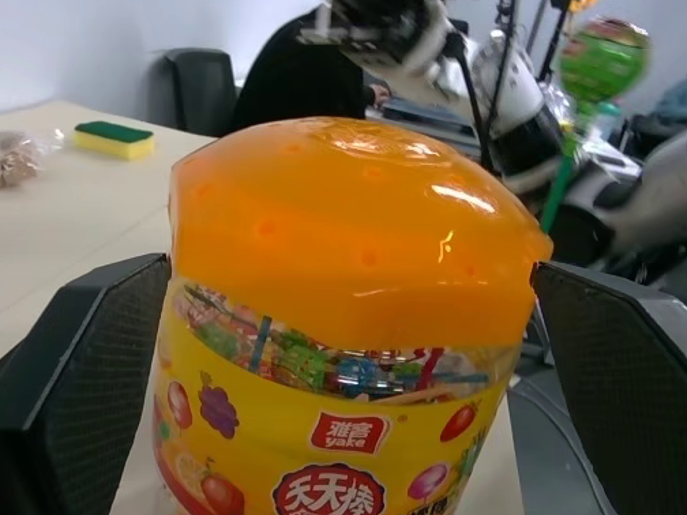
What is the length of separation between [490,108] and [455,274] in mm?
299

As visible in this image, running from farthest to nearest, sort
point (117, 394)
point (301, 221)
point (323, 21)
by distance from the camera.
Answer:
point (323, 21) > point (301, 221) > point (117, 394)

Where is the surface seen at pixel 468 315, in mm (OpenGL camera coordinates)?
(29, -14, -128)

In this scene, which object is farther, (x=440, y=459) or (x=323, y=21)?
(x=323, y=21)

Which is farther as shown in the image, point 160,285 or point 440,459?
point 440,459

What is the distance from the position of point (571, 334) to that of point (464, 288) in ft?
0.120

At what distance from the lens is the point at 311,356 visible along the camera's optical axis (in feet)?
0.414

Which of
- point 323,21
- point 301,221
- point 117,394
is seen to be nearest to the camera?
point 117,394

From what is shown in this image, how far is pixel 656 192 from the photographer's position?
0.383 metres

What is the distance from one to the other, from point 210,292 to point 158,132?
75.0 centimetres

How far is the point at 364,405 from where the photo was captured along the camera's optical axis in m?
0.131

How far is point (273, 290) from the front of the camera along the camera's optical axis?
12.2 cm

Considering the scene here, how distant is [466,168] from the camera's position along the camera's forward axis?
154 millimetres

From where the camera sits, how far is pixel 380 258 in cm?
11.9

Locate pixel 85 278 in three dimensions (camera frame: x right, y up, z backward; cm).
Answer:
(-3.8, -0.3, -7.6)

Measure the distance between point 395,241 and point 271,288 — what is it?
3.0 centimetres

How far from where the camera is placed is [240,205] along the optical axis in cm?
12.7

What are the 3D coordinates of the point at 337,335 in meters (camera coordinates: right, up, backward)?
(-0.002, -0.018, -0.121)

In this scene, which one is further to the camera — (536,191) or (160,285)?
(536,191)

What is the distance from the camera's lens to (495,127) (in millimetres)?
403

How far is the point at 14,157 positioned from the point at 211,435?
51.0cm

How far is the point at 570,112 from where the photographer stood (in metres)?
0.408
